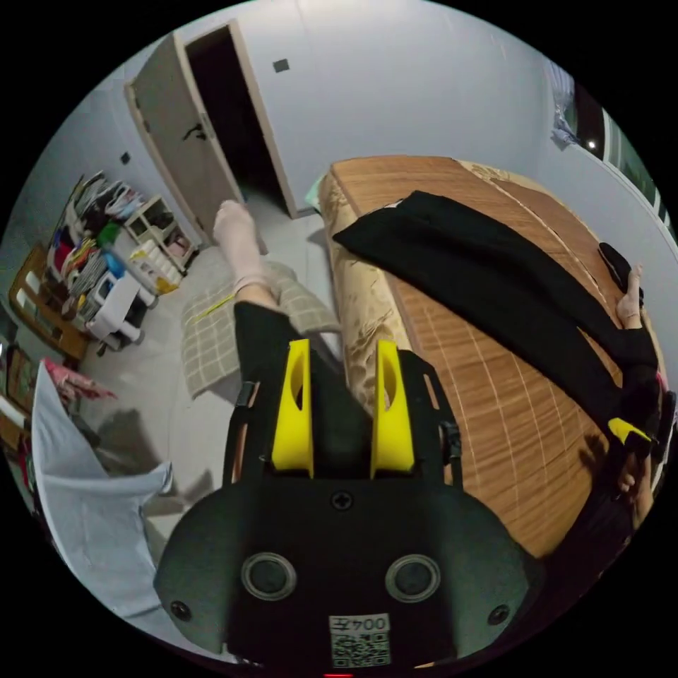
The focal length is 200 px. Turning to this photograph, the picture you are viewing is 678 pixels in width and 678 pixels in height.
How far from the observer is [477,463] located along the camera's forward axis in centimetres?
24.3

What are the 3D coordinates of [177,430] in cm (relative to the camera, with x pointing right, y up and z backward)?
(-108.1, -56.2, -97.4)

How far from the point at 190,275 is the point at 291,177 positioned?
57.07 inches

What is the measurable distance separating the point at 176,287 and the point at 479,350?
2.469 meters

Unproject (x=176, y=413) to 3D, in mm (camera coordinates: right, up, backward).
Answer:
(-1125, -465, -1027)

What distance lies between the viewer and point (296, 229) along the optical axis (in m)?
1.789

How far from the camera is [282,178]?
1.481m

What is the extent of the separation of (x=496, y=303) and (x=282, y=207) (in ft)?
8.506

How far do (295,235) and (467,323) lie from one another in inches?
73.22

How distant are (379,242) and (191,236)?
2.386 m

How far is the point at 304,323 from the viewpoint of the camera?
484mm

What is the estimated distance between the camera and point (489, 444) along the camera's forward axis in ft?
0.832

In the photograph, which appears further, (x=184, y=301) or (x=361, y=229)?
(x=184, y=301)

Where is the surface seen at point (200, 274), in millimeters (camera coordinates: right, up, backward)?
(-1461, 728, -1675)

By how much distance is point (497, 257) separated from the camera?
0.411 meters

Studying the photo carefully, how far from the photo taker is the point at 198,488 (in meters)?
0.808

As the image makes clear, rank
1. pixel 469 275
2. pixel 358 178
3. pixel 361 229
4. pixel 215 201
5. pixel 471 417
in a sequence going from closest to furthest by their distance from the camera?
pixel 471 417 → pixel 469 275 → pixel 361 229 → pixel 358 178 → pixel 215 201

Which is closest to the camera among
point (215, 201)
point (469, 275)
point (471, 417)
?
point (471, 417)

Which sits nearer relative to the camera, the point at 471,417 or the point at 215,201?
the point at 471,417

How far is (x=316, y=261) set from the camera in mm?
1540

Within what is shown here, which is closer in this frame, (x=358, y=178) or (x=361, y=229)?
(x=361, y=229)

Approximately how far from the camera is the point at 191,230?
1635 millimetres

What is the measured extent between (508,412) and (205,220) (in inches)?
102.66
